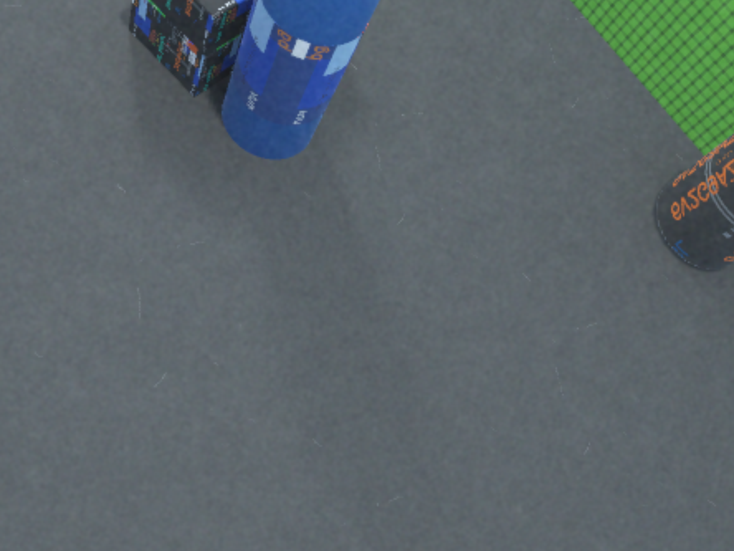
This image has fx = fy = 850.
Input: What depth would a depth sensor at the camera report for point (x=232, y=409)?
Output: 46.8 cm
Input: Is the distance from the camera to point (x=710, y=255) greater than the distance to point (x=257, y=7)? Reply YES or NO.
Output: YES
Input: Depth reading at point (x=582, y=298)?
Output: 57.4 cm
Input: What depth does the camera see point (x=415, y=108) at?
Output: 59.1 cm
